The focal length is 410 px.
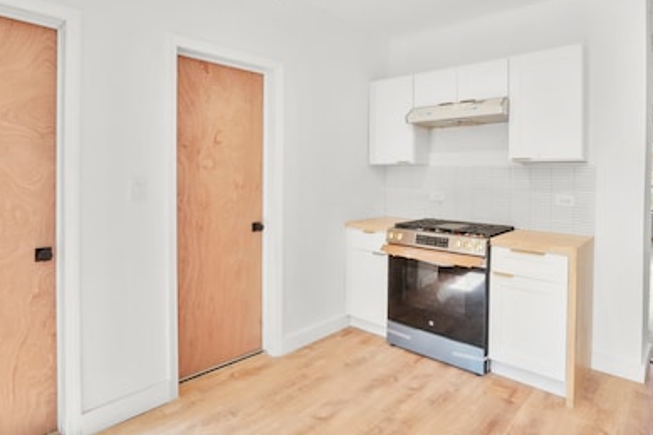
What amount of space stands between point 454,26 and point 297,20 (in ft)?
4.79

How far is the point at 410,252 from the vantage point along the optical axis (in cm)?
304

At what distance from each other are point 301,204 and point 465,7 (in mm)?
2087

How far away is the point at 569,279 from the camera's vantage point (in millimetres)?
2420

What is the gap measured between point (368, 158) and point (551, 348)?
2.08 meters

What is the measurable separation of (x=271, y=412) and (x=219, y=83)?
2.11m

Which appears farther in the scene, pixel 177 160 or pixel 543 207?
pixel 543 207

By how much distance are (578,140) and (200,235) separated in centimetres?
262

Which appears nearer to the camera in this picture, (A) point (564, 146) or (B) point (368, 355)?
(A) point (564, 146)

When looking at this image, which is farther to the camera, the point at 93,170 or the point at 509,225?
the point at 509,225

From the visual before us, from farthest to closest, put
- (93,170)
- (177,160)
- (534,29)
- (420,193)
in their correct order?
1. (420,193)
2. (534,29)
3. (177,160)
4. (93,170)

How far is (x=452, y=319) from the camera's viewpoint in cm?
294

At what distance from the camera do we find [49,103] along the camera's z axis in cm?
209

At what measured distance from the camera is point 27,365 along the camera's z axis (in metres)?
2.19

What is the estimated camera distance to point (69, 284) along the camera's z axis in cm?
216

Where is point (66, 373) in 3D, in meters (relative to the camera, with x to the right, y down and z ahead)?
(-1.32, 0.78, 2.22)

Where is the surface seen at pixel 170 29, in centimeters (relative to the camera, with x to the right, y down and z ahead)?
(-94, -115, 237)

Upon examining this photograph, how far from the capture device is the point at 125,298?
7.73ft

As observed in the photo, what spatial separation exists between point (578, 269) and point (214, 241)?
234 cm

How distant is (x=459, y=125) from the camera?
3452mm

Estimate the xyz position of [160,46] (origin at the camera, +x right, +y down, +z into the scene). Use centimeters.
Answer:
(-98, -102, 233)

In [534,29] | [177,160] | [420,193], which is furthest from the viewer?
[420,193]

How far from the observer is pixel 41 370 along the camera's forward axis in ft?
7.32
